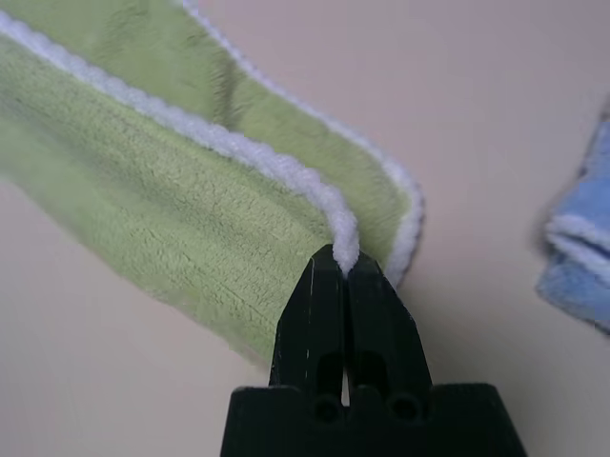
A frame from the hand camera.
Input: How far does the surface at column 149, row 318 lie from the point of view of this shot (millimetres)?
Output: 187 mm
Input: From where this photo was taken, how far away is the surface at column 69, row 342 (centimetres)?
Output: 18.3 cm
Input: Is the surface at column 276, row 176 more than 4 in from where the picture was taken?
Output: yep
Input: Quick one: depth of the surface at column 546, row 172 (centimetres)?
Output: 21.4 cm
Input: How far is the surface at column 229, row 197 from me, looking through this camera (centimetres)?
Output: 16.4 cm
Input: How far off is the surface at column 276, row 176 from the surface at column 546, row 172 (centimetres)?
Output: 16.1 cm
